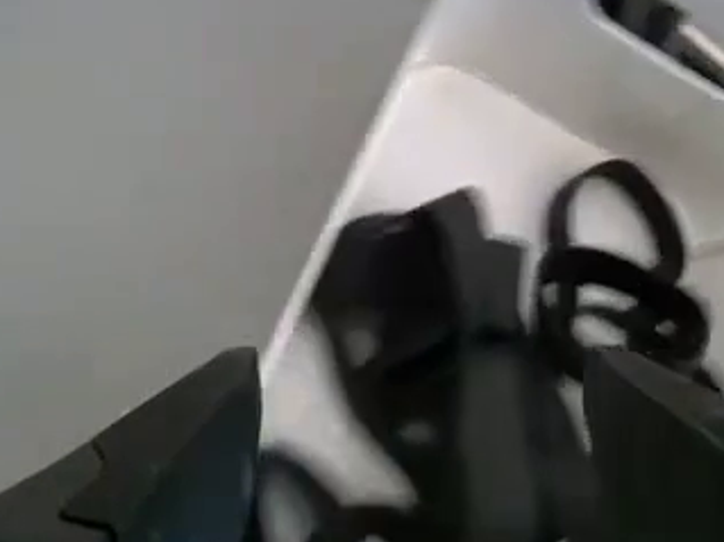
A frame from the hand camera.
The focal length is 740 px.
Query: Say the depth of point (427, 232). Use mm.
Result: 193 millimetres.
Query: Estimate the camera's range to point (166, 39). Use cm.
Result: 22.6 centimetres.
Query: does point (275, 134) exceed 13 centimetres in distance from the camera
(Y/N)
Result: Y.
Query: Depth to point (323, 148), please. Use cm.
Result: 23.3 centimetres.
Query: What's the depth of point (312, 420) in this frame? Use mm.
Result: 213 millimetres.
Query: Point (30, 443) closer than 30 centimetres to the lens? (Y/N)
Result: Y.
